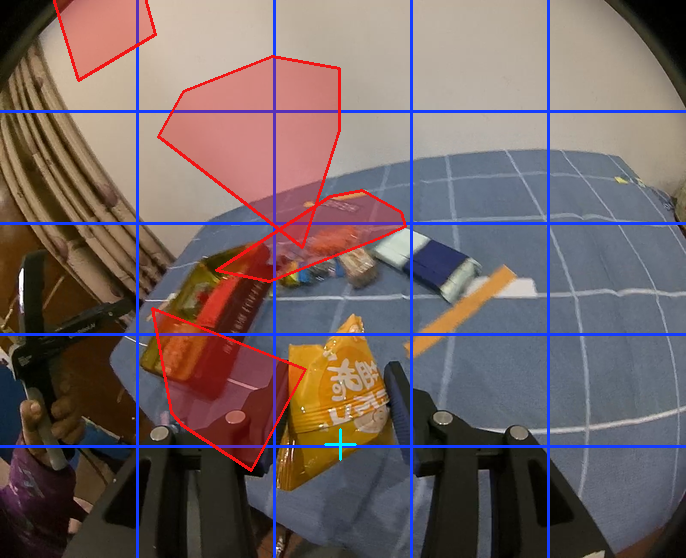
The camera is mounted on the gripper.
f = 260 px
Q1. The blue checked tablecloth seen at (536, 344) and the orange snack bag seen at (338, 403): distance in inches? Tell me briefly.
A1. Best guess: 7.2 inches.

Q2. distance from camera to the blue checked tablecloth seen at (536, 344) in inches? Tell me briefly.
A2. The camera is 6.7 inches from the blue checked tablecloth seen at (536, 344).

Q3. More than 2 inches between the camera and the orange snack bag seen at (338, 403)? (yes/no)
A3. yes

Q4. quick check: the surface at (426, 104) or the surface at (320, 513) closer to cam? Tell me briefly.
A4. The surface at (320, 513) is nearer.

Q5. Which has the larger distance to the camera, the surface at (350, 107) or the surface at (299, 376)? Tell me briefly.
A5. The surface at (350, 107) sits farther back.

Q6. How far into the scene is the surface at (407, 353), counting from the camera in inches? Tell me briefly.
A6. It's 8.8 inches away.

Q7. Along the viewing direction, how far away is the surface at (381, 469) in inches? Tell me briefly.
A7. 6.5 inches.

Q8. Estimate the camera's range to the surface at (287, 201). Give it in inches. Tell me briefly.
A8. It's roughly 23.2 inches from the lens.

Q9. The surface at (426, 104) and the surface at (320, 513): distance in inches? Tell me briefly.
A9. Roughly 23.6 inches.

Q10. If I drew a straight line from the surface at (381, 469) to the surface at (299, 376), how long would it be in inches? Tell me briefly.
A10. Roughly 5.0 inches.

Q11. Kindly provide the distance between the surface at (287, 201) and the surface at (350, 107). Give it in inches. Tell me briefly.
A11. I'd say 10.5 inches.

